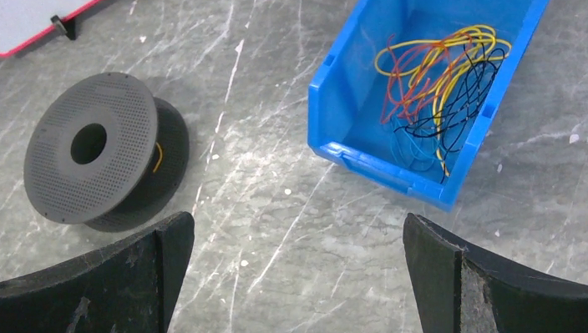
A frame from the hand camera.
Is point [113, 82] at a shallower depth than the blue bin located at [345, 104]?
no
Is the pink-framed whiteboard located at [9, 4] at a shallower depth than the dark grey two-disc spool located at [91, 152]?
no
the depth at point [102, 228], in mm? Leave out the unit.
487
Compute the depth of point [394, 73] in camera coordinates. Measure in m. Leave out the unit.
0.424
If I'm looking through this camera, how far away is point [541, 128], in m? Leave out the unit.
0.358
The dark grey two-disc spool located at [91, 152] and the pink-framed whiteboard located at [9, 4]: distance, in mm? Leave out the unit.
331
